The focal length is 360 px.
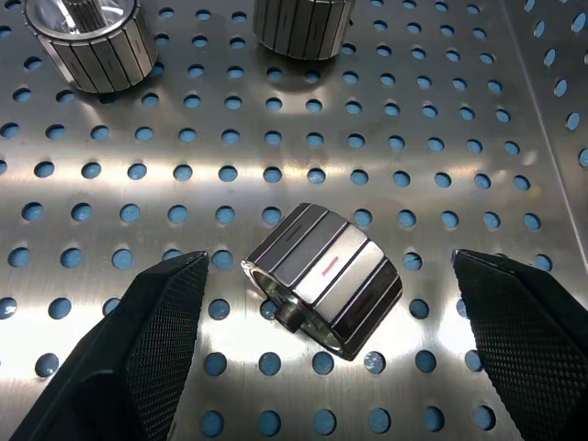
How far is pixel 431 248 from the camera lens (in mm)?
129

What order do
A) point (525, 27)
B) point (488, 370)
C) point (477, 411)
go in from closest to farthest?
point (488, 370) → point (477, 411) → point (525, 27)

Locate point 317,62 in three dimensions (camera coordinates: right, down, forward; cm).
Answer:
(1.3, -6.9, 15.9)

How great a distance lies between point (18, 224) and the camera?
120mm

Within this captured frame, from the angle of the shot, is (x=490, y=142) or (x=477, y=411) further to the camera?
(x=490, y=142)

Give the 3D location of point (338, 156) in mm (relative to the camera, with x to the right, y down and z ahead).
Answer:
(19, -25, 141)

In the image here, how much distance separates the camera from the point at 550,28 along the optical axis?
0.157 metres

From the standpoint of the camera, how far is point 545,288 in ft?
0.241

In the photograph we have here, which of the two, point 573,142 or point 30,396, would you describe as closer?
point 30,396

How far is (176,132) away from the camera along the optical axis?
13.9cm

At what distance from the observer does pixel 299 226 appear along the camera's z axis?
0.103 meters

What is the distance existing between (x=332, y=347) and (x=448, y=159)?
91 mm

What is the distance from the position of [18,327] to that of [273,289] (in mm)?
77

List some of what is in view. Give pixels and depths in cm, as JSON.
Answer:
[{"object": "tipped roller", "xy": [323, 277], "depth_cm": 9.3}]

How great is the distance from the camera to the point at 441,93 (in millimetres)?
158

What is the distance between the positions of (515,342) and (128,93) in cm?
15.2

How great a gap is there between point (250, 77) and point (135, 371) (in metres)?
0.126

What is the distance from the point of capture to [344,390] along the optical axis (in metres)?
0.109
